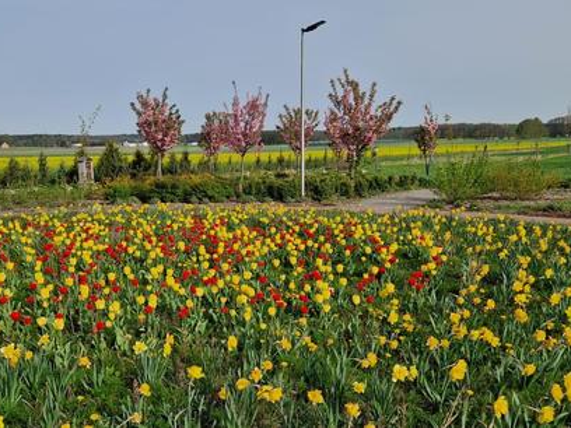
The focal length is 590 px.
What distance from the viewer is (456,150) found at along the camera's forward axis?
5995 centimetres

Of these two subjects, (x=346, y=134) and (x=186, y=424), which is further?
(x=346, y=134)

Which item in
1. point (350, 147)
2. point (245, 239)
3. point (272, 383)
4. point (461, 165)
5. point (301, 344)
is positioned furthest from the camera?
point (350, 147)

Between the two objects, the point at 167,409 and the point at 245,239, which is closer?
the point at 167,409

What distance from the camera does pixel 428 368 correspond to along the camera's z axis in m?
3.62

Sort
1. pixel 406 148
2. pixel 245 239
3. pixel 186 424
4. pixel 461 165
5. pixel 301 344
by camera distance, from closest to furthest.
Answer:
pixel 186 424 → pixel 301 344 → pixel 245 239 → pixel 461 165 → pixel 406 148

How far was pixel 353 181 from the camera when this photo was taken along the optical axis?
19.9 meters

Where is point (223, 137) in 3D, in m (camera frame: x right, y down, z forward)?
(-3.01, -3.67, 28.09)

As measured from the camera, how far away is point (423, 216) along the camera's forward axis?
921cm

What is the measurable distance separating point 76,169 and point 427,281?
2044 centimetres

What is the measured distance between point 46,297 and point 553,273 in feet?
14.2

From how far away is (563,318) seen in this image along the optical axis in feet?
15.3

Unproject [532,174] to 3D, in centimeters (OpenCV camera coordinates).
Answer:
(726, -117, 1746)

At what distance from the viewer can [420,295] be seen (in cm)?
502

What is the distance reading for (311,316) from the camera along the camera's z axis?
4.88m

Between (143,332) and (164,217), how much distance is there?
4897 mm

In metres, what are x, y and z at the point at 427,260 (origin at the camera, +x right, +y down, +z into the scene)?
(1.54, 0.51, 6.41)

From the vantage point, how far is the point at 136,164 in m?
26.1

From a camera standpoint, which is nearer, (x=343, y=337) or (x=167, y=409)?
(x=167, y=409)

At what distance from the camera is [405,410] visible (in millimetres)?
3027

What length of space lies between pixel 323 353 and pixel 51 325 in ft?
6.39

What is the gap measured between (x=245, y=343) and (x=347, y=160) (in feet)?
62.6

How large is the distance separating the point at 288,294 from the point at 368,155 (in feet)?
130
